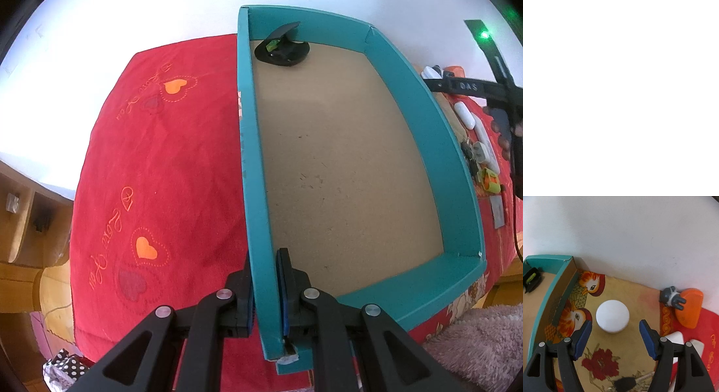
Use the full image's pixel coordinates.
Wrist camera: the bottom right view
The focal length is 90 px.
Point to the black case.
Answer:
(531,281)

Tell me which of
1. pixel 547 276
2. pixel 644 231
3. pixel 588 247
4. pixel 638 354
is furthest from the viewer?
pixel 547 276

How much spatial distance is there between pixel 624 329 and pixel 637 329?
0.022 m

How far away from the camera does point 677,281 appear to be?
0.547 ft

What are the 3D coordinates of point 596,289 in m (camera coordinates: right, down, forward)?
(-0.048, -0.010, 0.179)

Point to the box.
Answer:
[545,307]

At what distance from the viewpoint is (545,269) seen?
0.579ft

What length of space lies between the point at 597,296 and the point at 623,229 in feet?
0.411

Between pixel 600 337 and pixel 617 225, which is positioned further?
pixel 600 337

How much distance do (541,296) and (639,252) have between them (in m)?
0.222

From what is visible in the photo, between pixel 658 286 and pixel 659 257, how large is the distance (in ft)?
0.261

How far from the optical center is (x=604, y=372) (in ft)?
0.360

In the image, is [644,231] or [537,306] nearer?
[644,231]

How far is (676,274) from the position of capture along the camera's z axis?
15.5 cm

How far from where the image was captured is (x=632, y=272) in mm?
186

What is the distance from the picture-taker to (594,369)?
4.34 inches

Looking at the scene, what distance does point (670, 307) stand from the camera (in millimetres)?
175

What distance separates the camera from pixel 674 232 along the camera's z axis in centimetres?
9.1

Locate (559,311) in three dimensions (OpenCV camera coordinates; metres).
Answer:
(-0.113, 0.031, 0.144)
